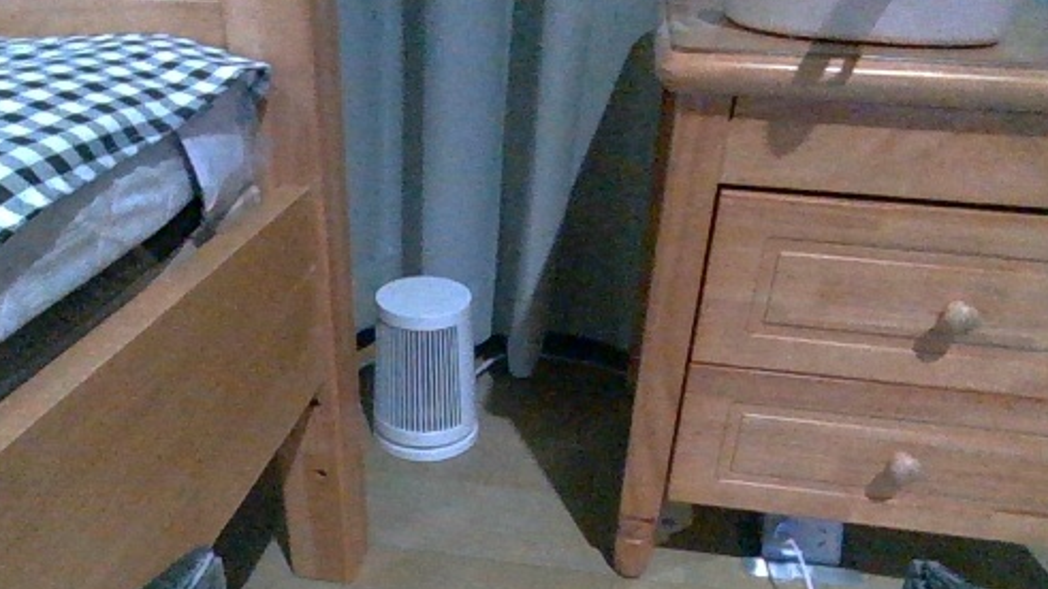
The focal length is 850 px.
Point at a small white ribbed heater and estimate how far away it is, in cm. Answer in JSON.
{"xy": [423, 385], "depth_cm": 95.2}
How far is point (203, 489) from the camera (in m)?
0.463
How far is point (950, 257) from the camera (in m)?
0.613
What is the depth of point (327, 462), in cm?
73.2
